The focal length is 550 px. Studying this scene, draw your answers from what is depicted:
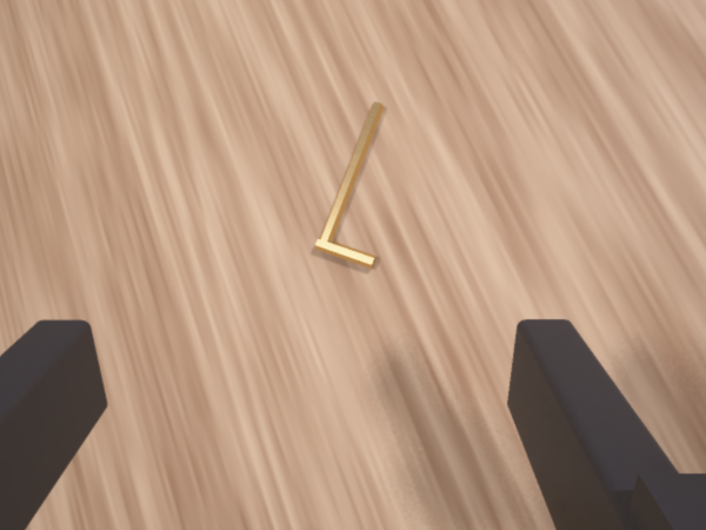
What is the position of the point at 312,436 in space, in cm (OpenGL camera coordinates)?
(-1.8, -7.4, -24.0)

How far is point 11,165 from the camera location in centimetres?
30.6

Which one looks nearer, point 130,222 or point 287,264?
point 287,264

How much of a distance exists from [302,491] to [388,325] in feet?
0.261

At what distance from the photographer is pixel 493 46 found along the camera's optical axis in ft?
0.827

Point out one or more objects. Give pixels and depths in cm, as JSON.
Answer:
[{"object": "hex key", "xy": [345, 194], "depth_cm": 25.1}]

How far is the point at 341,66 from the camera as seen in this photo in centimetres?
26.9

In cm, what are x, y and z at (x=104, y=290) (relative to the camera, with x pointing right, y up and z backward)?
(-12.4, -1.3, -27.8)

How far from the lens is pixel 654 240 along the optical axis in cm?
22.2

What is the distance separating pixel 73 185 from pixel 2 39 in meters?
0.110

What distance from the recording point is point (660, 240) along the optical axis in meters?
0.221

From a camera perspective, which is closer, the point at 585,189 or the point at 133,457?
the point at 585,189

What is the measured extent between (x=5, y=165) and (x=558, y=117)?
289 mm

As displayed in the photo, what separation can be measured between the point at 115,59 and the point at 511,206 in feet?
0.738

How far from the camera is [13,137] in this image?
0.309 meters

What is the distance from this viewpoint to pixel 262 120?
10.77 inches

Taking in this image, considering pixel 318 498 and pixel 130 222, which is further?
pixel 130 222

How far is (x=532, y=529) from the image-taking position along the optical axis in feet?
0.702
